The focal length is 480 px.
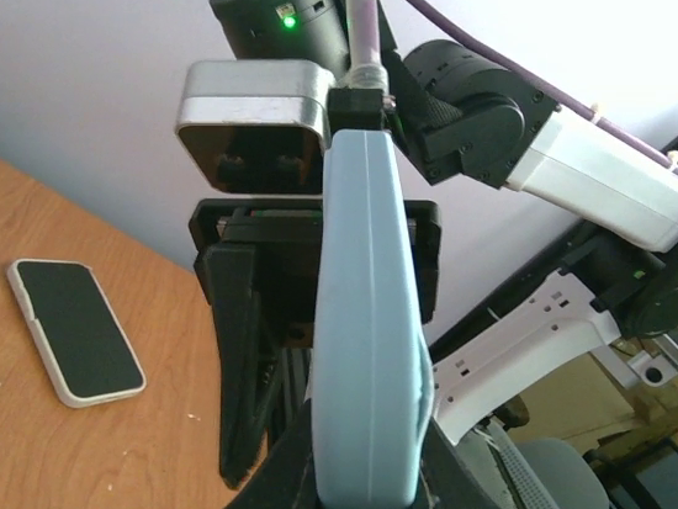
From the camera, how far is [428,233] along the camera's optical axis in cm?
20.9

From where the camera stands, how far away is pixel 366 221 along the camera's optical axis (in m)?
0.08

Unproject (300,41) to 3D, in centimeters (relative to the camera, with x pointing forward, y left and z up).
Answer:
(21.4, 1.7, 9.5)

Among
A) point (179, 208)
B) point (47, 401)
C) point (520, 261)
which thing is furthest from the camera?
point (520, 261)

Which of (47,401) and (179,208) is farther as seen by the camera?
(179,208)

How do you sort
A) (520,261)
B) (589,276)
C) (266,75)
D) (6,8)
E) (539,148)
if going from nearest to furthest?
(266,75)
(539,148)
(589,276)
(6,8)
(520,261)

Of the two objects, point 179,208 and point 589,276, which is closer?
point 589,276

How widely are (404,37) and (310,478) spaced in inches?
23.21

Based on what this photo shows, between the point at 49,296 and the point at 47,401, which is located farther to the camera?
the point at 49,296

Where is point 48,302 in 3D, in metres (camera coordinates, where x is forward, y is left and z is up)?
(0.433, 0.257, -0.043)

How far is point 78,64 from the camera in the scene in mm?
561

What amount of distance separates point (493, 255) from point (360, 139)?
27.28 inches

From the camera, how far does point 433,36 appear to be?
1.885ft

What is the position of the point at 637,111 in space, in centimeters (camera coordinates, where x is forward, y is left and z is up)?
(65.4, -41.9, 20.1)

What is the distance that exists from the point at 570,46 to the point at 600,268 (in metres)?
0.35

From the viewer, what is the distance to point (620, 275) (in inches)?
15.21

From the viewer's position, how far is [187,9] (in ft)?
1.80

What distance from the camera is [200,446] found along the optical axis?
452 mm

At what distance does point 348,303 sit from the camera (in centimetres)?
6.4

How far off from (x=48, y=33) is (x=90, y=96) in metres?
0.07

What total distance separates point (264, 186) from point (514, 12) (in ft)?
1.75

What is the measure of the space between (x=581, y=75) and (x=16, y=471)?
0.72m

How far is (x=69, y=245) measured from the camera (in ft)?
1.70
